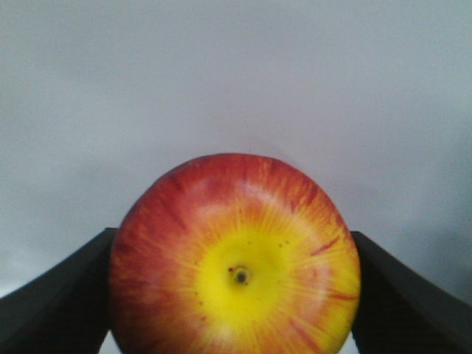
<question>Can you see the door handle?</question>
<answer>no</answer>
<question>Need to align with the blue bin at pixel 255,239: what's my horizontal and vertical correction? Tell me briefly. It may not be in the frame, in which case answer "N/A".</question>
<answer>N/A</answer>
